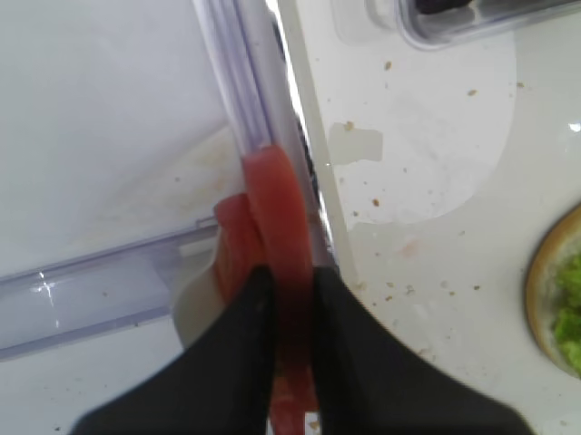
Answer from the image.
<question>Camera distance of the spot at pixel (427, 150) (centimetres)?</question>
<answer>17.1 centimetres</answer>
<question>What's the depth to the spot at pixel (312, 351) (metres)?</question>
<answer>0.112 metres</answer>
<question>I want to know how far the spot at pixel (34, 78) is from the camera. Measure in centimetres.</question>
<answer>15.4 centimetres</answer>
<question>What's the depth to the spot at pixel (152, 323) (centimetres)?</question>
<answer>18.8 centimetres</answer>
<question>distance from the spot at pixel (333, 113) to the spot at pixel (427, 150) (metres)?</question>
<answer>0.039 metres</answer>
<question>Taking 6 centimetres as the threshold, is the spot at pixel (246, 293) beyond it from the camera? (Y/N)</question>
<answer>Y</answer>
